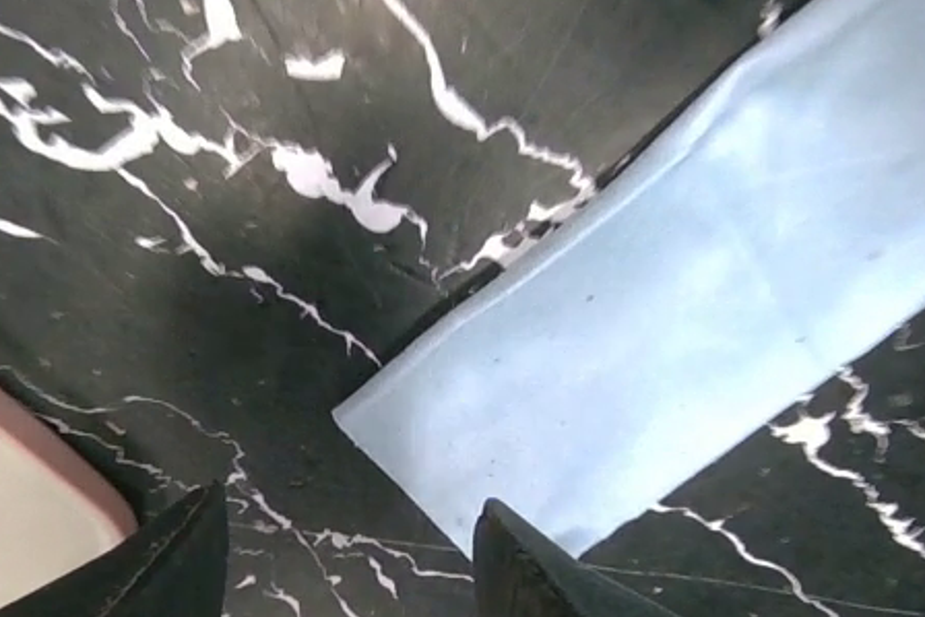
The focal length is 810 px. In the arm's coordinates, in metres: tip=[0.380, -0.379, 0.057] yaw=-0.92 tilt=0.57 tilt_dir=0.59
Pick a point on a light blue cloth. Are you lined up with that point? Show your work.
Light blue cloth: at (835, 184)
Going straight down, the gripper lands at: (338, 447)
Gap right in the picture ≈ 0.101 m
Gap up in the picture ≈ 0.056 m
Picture right, in the arm's axes = (cos(yaw), sin(yaw)) = (cos(-0.92), sin(-0.92)) = (0.606, -0.796)
Picture up, in the arm's axes = (-sin(yaw), cos(yaw)) = (0.796, 0.606)
Move = gap right × picture right + gap up × picture up = 0.101 × (0.606, -0.796) + 0.056 × (0.796, 0.606) = (0.106, -0.046) m
Goal = tip + move = (0.380, -0.379) + (0.106, -0.046) = (0.486, -0.425) m
Length of the move = √(0.106² + (-0.046)²) = 0.116 m
Lined up (within 0.02 m)? 0.116 ≥ 0.02, so no
